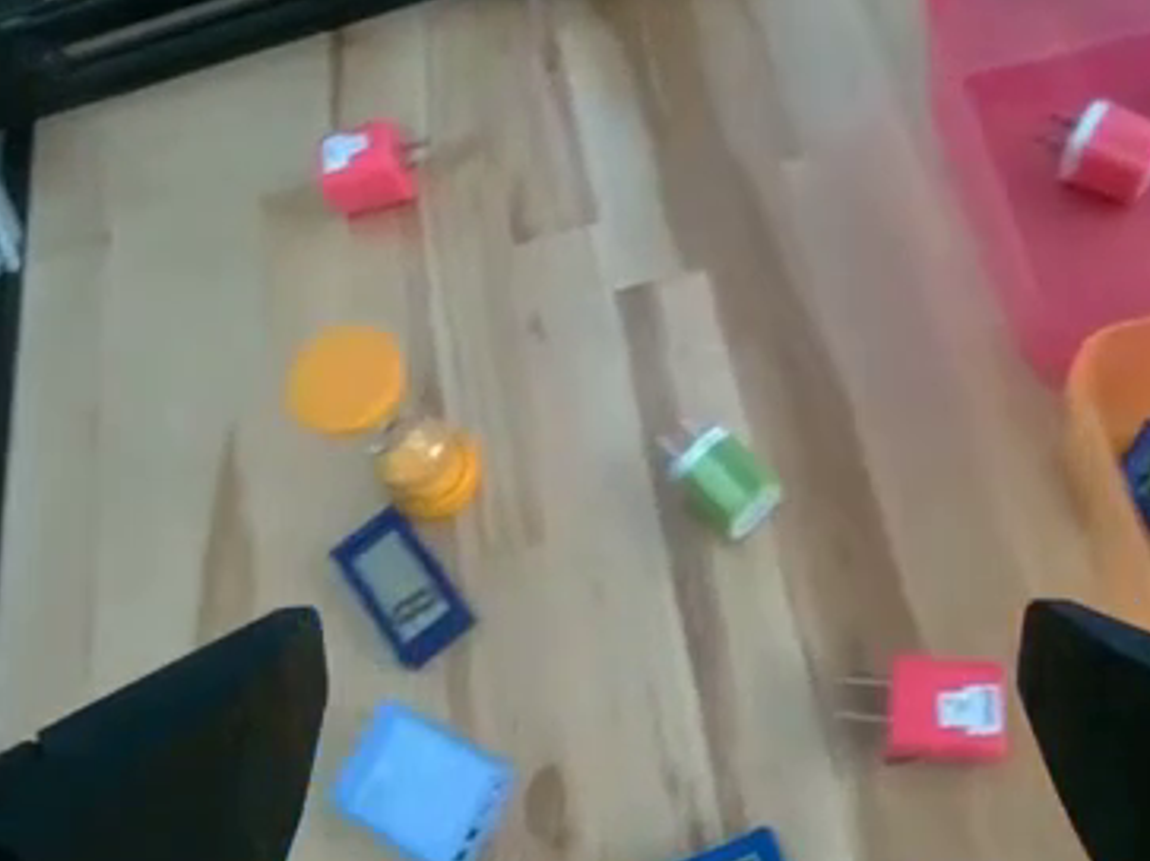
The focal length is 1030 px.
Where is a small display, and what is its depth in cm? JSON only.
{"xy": [391, 565], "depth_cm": 43.6}
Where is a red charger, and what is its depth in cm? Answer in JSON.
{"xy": [945, 691], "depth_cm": 35.1}
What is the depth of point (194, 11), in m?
0.60
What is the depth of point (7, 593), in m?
0.48
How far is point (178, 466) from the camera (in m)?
0.49
